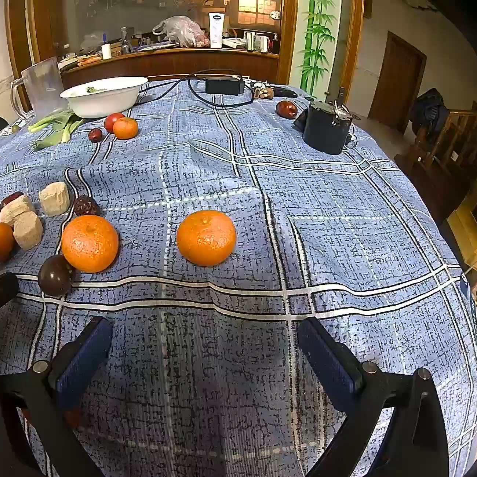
To reach the orange fruit @ (205, 236) in this image, which way should the red tomato @ (111, 118) go vertically? down
Hey, quick question: would the orange fruit @ (205, 236) be narrow enough for the gripper if the fingers open to 0.077 metres? yes
For the red tomato @ (111, 118) to end up horizontally centred in the image, which way sideways does it need to move? right
To reach the orange fruit @ (205, 236) in this image, which way should the small dark fruit @ (286, 108) go vertically? down
